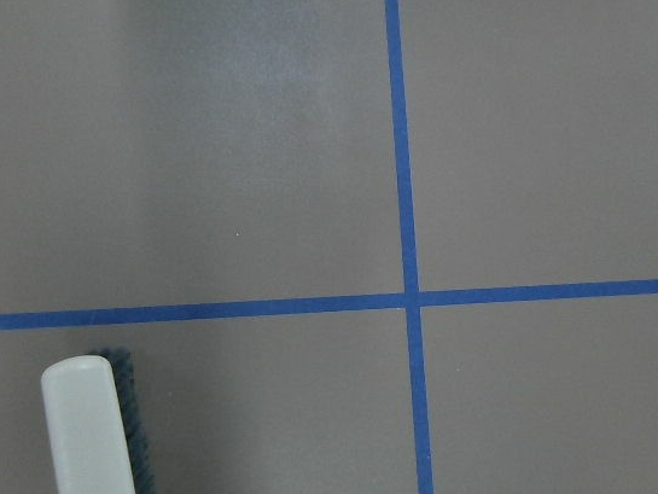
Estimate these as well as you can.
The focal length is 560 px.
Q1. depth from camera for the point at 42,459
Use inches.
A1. It's roughly 13.5 inches from the lens.

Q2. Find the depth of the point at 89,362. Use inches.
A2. About 11.8 inches.

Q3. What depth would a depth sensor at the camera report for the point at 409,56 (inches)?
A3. About 15.5 inches from the camera.

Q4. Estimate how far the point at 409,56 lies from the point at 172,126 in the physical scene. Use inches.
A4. They're about 6.8 inches apart.

